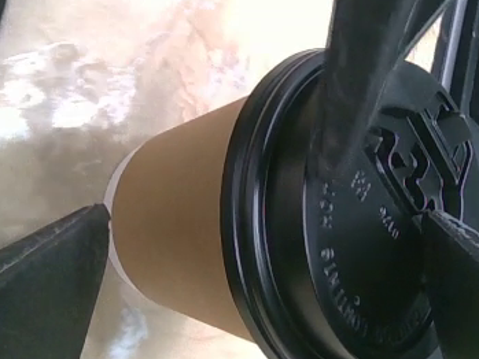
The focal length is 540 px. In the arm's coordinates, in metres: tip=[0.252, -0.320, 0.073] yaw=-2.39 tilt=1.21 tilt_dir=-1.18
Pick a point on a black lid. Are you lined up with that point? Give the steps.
Black lid: at (324, 256)
Going straight down, the gripper lands at: (261, 222)
Error right in the picture ≈ -0.015 m (as if seen from straight overhead; perspective puts the point's pixel right of the landing spot)
Error up in the picture ≈ -0.009 m
Picture right, in the arm's axes = (cos(yaw), sin(yaw)) = (cos(-2.39), sin(-2.39)) = (-0.731, -0.683)
Picture up, in the arm's axes = (-sin(yaw), cos(yaw)) = (0.683, -0.731)
Move = error right × picture right + error up × picture up = -0.015 × (-0.731, -0.683) + (-0.009) × (0.683, -0.731) = (0.005, 0.017) m
New position = tip + move = (0.252, -0.320) + (0.005, 0.017) = (0.257, -0.303) m
Distance to move = √(0.005² + 0.017²) = 0.018 m
Lined up (within 0.02 m)? 0.018 < 0.02, so yes
